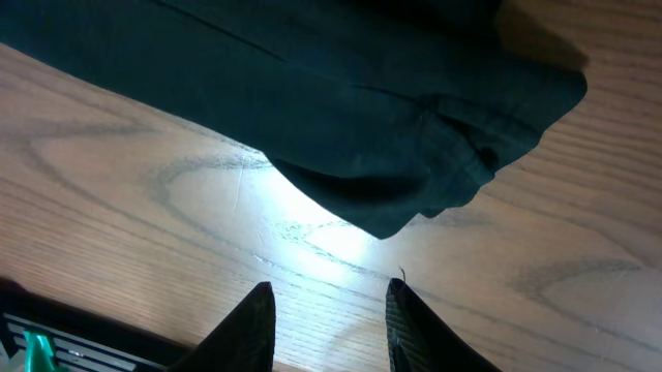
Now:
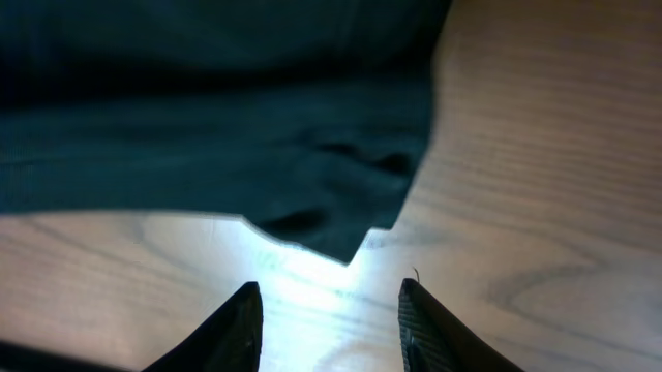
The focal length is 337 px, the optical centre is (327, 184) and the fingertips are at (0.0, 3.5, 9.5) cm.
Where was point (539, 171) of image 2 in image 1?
[594, 155]
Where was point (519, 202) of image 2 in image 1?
[565, 187]
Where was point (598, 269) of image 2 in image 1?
[639, 265]
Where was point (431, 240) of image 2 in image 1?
[465, 221]
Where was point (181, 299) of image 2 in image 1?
[202, 265]
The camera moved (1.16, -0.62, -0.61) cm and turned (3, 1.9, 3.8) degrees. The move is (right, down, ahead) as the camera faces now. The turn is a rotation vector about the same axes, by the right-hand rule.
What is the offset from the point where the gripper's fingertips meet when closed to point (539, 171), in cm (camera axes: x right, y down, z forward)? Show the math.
In image 1: (594, 155)
Lens distortion: small
Without the rotation = (594, 155) rotated by (-3, -1.9, -3.8) degrees = (573, 156)
Disparity in x = 573 − 539 = 34 px
Pixels from centre = 573 − 327 = 246 px
Depth = (focal length × move right − pixels from centre × move ahead) / disparity = (337 × 1.16 − 246 × (-0.61)) / 34 = (390.92 − (-150.06)) / 34 = 540.98 / 34 = 15.9 cm
Right of the camera = (x − centre x) × depth / focal length = (539 − 327) × 15.9 / 337 = 10.0 cm
Down from the camera = (y − centre y) × depth / focal length = (171 − 184) × 15.9 / 337 = -0.6 cm
Offset = (right, down, depth) − fingertips = (10.0, -0.6, 15.9) − (0.0, 3.5, 9.5) = (10.0, -4.1, 6.4) cm
Is that point where the fingertips would close? no
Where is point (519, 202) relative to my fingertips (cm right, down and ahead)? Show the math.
In image 1: (565, 187)
Lens distortion: small
Without the rotation = (565, 187) rotated by (-3, -1.9, -3.8) degrees = (549, 189)
Disparity in x = 549 − 519 = 30 px
Pixels from centre = 549 − 327 = 222 px
Depth = (focal length × move right − pixels from centre × move ahead) / disparity = (337 × 1.16 − 222 × (-0.61)) / 30 = (390.92 − (-135.42)) / 30 = 526.34 / 30 = 17.5 cm
Right of the camera = (x − centre x) × depth / focal length = (519 − 327) × 17.5 / 337 = 10.0 cm
Down from the camera = (y − centre y) × depth / focal length = (202 − 184) × 17.5 / 337 = 0.9 cm
Offset = (right, down, depth) − fingertips = (10.0, 0.9, 17.5) − (0.0, 3.5, 9.5) = (10.0, -2.6, 8.0) cm
Is that point where the fingertips would close? no
